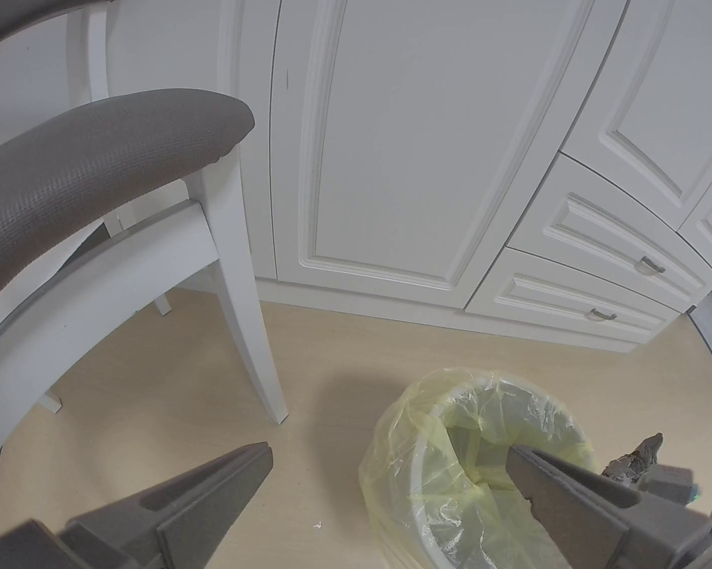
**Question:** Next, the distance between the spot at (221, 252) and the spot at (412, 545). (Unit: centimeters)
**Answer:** 25.2 cm

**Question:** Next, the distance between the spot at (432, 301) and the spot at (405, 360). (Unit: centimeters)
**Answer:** 13.9 cm

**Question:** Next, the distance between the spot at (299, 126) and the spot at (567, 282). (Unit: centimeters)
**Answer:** 57.5 cm

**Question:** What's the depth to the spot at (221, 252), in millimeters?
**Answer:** 164 mm

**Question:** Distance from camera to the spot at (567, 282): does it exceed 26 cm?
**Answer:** yes

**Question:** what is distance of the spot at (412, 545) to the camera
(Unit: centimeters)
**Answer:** 13.3 cm

